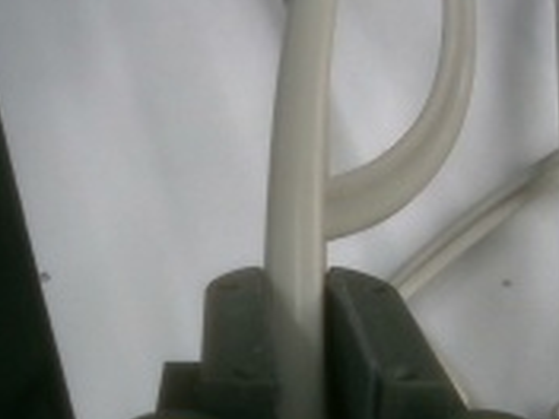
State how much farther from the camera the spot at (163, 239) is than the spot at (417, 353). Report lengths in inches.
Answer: 5.4 inches
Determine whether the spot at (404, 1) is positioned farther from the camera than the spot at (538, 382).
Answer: Yes
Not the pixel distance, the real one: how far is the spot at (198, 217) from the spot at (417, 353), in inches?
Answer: 5.7 inches
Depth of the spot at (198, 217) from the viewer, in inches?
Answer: 8.6 inches
